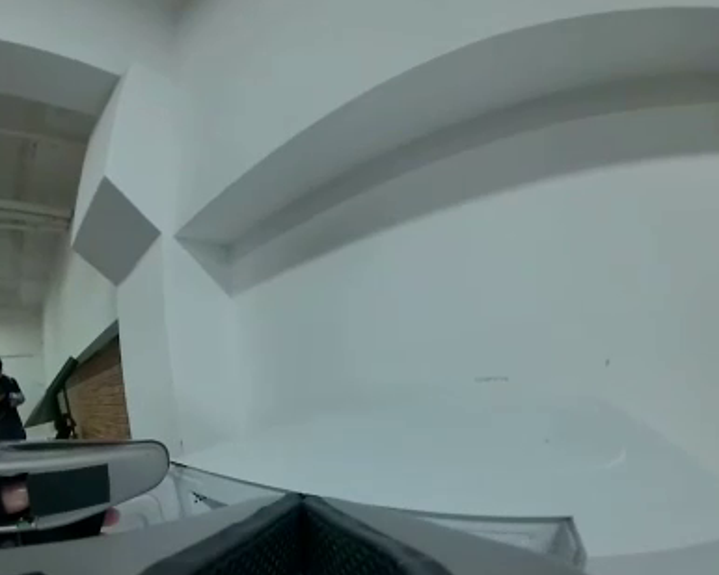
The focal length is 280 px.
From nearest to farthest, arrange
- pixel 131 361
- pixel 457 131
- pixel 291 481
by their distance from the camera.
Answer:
pixel 291 481 < pixel 457 131 < pixel 131 361

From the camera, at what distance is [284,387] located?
1.954ft

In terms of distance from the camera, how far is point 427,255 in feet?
1.637

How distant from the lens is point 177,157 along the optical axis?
0.677 m

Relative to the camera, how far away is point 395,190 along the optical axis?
546 mm

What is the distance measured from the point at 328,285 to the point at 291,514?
0.517 metres

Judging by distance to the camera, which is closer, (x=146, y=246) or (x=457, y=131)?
(x=457, y=131)

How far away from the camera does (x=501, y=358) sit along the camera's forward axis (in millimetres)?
416

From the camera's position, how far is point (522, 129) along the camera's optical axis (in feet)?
1.482

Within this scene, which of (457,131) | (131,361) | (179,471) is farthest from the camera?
(131,361)

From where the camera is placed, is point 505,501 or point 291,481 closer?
point 505,501

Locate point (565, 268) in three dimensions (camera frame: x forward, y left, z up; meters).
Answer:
(0.396, -0.310, 0.040)

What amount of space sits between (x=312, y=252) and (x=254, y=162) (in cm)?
21.6

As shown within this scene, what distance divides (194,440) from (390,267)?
1.826ft

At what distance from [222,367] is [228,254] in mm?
323

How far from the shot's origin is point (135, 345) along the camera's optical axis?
24.13 inches

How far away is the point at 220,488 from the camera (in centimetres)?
18.6

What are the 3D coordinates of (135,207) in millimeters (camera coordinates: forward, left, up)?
(562, 526, 223)

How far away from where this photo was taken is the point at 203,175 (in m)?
0.589

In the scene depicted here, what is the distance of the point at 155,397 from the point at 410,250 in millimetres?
661

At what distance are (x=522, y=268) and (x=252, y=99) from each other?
0.611 meters

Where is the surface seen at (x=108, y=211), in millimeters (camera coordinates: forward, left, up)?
(568, 627, 235)

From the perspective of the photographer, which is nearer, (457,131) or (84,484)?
(84,484)
